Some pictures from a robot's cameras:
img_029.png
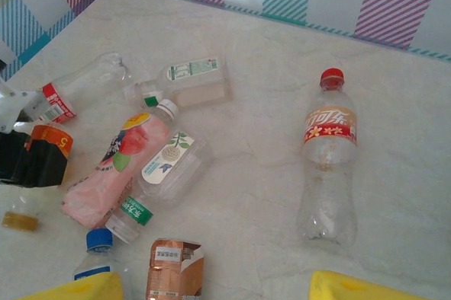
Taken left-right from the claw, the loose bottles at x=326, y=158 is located 0.132 m to the right.
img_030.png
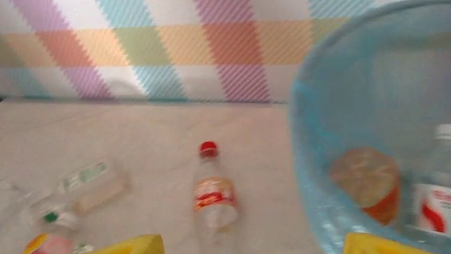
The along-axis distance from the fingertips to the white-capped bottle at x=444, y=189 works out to 0.239 m.
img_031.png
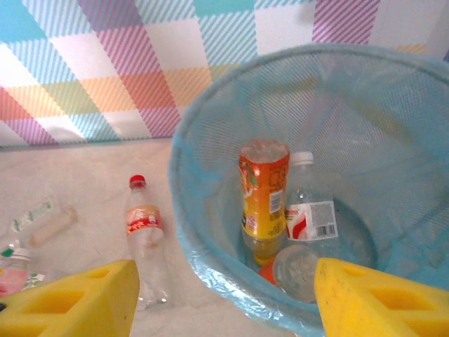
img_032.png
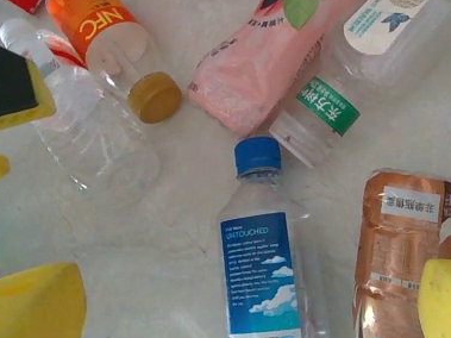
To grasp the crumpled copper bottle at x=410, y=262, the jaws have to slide right.
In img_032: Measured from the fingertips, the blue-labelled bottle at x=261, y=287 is 0.174 m away.
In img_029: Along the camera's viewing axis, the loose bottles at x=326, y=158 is 0.348 m out.
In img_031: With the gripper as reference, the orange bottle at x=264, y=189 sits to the right.
